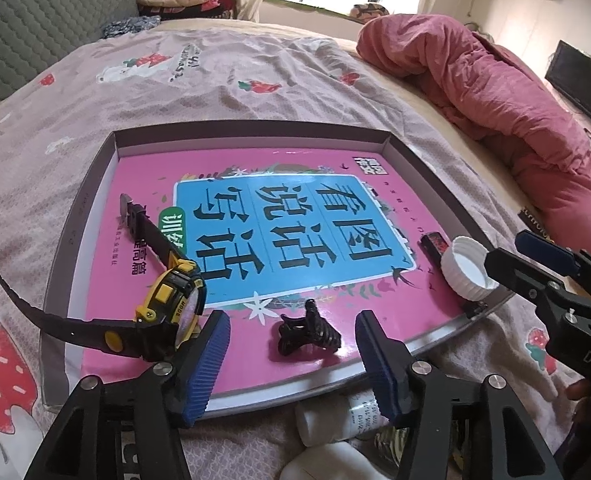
**Question:** Looking at this photo, what's the depth of the white bottle seen at column 334, row 420 in millimetres? Leave out the unit.
**Answer:** 103

**Question:** What's the distance from my viewpoint to the grey tray seen at column 256, row 130 in millimetres? Leave out the unit.
**Answer:** 243

**Question:** By how much does the camera's distance to point column 103, row 174 exceed its distance to the black hair clip seen at column 308, row 333 in millimetres? Leave out the unit.
**Answer:** 49

**Question:** Can you estimate how far the black hair clip seen at column 308, row 333 is from point column 340, row 410 in millimetres? Leave out the unit.
**Answer:** 42

**Question:** How far apart, point to point, are the white bottle seen at column 334, row 420 and the grey tray seen at column 256, row 130 in millimetres? Leave out the unit.
**Answer:** 243

**Question:** Estimate the distance from the camera to the pink book seen at column 386, row 296. Report lengths in millimetres. Leave out the unit.
**Answer:** 166

**Question:** Where along the depth axis is point column 170, row 307, counting from the camera in millimetres? Leave out the unit.
**Answer:** 91

